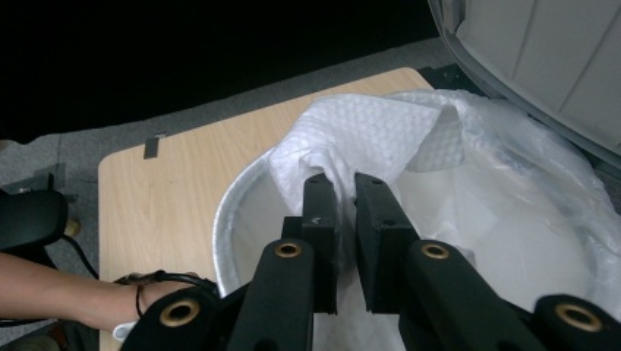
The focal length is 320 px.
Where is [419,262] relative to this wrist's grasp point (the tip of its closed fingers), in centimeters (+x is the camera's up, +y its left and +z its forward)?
(-1.1, -1.4, -4.7)

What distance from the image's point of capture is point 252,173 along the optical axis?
0.200 meters

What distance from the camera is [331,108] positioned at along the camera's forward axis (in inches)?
5.27

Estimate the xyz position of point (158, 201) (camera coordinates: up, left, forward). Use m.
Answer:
(-0.039, 0.226, 0.475)

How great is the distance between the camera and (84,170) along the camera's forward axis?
135.8 centimetres

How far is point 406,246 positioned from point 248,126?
51.2cm

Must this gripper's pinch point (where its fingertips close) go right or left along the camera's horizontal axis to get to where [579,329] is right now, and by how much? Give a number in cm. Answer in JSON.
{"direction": "right", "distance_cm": 3.4}

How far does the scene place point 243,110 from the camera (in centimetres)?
138.2

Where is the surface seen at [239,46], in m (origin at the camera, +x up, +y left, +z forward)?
(0.465, 0.253, 1.139)

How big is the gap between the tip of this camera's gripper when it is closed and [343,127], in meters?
0.031

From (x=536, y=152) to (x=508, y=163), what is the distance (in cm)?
1.8

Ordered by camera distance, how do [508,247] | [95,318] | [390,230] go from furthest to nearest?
1. [95,318]
2. [508,247]
3. [390,230]

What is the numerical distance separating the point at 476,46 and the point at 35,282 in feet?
1.465

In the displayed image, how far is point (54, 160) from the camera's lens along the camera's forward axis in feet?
4.564

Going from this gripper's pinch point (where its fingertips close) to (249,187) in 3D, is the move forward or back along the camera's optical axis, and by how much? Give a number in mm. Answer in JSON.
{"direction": "forward", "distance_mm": 86}

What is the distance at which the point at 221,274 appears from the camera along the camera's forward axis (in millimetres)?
161

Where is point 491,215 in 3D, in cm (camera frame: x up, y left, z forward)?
(-3.0, -13.5, 23.7)

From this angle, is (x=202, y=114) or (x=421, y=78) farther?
(x=202, y=114)

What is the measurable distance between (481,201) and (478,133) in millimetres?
52

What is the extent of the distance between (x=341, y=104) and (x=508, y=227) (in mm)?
174

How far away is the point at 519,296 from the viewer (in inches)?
8.44

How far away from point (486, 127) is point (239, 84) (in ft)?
3.888

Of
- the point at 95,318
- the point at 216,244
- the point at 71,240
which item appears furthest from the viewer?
the point at 71,240

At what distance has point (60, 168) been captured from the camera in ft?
4.480

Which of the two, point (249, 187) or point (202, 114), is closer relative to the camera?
point (249, 187)

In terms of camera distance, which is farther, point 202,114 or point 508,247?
point 202,114

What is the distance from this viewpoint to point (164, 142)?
0.543m
